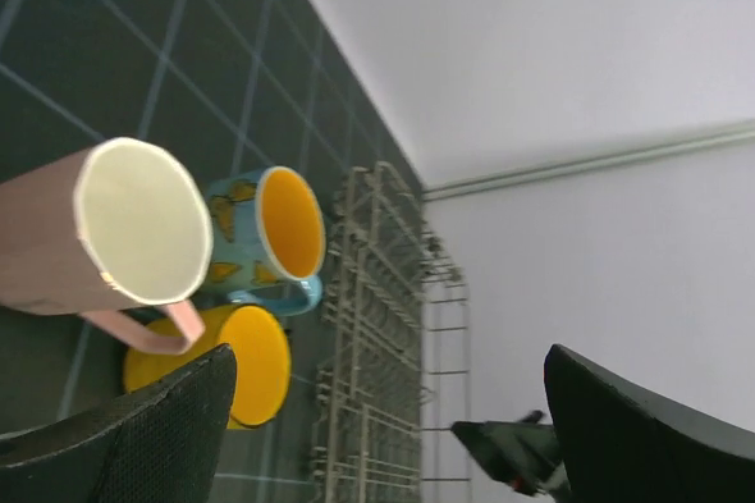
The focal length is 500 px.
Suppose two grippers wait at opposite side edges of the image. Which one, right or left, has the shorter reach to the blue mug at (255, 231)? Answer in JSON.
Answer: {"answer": "left"}
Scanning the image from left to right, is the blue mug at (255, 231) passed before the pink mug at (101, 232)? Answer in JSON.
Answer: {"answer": "no"}
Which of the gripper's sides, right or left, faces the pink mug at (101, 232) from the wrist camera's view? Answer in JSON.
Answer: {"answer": "left"}
